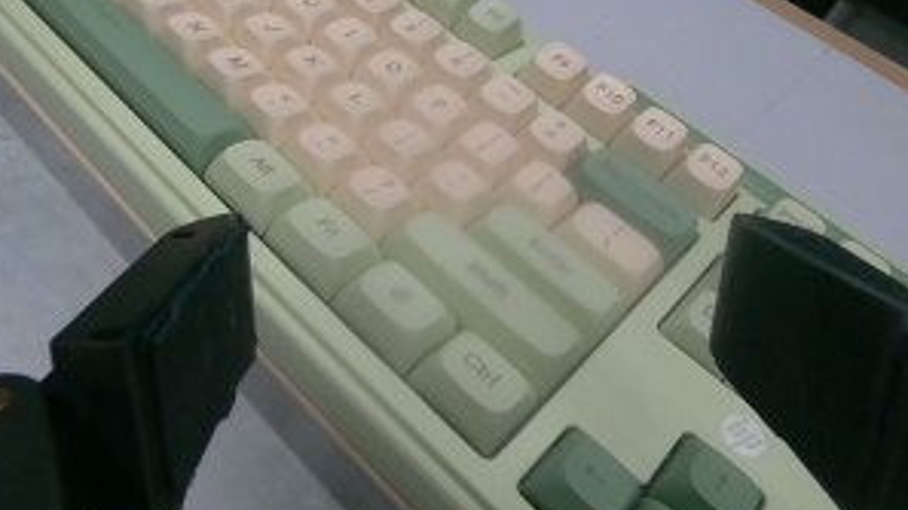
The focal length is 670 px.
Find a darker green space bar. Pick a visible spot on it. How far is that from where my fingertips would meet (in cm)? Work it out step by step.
Where the fingertips would meet: at (482, 273), depth ≈ 11.2 cm
Darker green space bar: at (184, 114), depth ≈ 16.3 cm
Forward = object depth - fingertip depth = 16.3 - 11.2 = 5.1 cm
Right of the fingertips ≈ -6.9 cm
Down from the fingertips ≈ -3.6 cm
Straight-line distance = sqrt(forward^2 + right^2 + down^2) = sqrt(5.1^2 + (-6.9)^2 + (-3.6)^2) = 9.3 cm
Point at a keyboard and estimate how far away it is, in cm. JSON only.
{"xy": [279, 74], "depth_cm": 18.8}
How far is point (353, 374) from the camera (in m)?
0.137
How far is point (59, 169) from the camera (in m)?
0.178
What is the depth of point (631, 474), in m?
0.129
